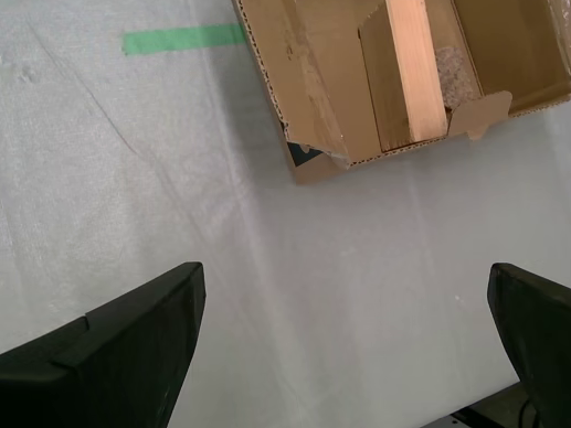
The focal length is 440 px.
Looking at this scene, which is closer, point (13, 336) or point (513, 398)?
point (13, 336)

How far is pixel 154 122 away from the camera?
350 mm

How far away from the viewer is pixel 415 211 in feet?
1.356

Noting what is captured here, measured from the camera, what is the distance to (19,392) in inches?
1.93

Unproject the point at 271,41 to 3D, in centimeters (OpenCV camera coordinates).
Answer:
(-0.7, -9.1, 22.9)

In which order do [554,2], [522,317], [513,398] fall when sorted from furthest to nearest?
1. [513,398]
2. [554,2]
3. [522,317]

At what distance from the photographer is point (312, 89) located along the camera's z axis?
10.14 inches

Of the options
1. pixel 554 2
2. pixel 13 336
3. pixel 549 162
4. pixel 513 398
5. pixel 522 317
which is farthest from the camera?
pixel 549 162

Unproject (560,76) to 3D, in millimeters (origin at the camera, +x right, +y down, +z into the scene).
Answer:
(236, -118, 357)

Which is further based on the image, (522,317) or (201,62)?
(201,62)

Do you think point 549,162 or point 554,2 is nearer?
point 554,2

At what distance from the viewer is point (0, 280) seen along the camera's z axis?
1.018 feet

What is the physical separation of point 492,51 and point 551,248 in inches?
8.71

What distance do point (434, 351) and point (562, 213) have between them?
0.722ft

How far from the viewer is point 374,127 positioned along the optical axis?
403mm

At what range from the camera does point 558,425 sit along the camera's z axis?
0.079 meters

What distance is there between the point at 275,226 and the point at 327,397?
0.155m

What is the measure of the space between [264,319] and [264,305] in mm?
12

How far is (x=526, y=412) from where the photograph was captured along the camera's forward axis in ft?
1.434

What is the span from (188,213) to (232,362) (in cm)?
12.5

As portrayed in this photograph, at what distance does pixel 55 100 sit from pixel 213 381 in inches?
9.72

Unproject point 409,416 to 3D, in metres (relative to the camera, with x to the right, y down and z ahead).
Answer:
(0.114, 0.187, 0.395)

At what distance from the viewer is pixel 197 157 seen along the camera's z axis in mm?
358
